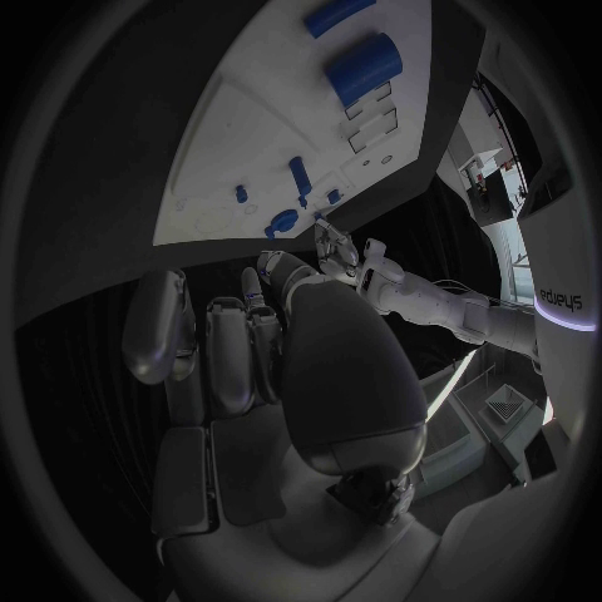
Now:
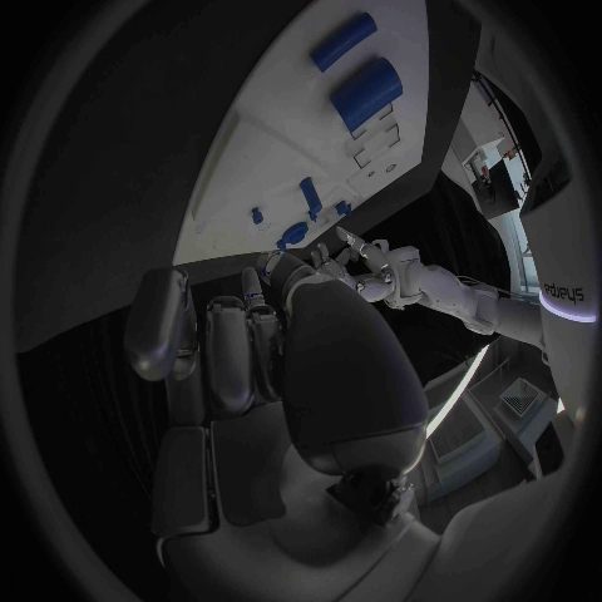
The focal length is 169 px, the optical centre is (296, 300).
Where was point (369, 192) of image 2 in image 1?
[363, 184]
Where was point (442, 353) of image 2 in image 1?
[429, 355]
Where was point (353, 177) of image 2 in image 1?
[346, 164]
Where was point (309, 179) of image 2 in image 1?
[299, 160]
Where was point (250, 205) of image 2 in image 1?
[234, 181]
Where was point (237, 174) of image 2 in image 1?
[220, 145]
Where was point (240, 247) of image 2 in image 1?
[225, 231]
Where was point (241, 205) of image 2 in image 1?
[224, 181]
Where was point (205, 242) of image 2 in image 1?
[186, 222]
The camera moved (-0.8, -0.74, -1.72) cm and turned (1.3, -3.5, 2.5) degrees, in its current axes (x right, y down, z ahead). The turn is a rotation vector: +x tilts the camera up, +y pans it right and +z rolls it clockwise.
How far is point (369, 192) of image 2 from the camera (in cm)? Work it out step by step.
In image 1: (363, 184)
Lens distortion: too large to triangulate
Estimated depth ≈ 34.0 cm
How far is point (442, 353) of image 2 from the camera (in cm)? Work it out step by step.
In image 1: (429, 355)
Lens distortion: too large to triangulate
Estimated depth ≈ 103.1 cm
